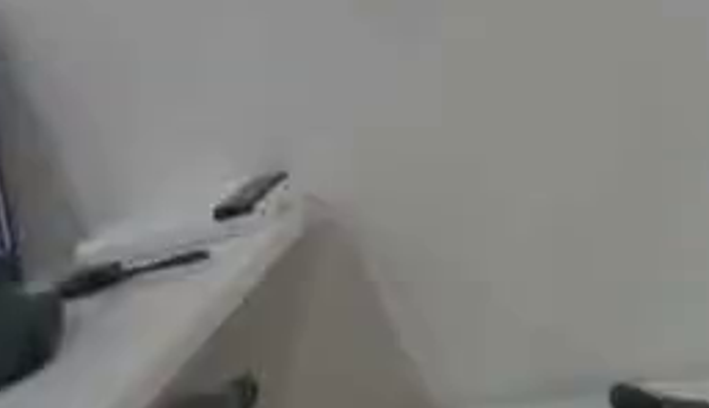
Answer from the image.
### How far off is the spot at pixel (431, 70) from whoever took this picture?
Approx. 68cm

### What's the distance from my viewpoint to the spot at pixel (426, 398)?
Approx. 77cm

### I'm trying to tell which is farther from the camera, the spot at pixel (630, 42) or the spot at pixel (197, 20).
The spot at pixel (197, 20)

### Calculate the distance from the spot at pixel (277, 100) to the spot at pixel (197, 20).
Approx. 9cm

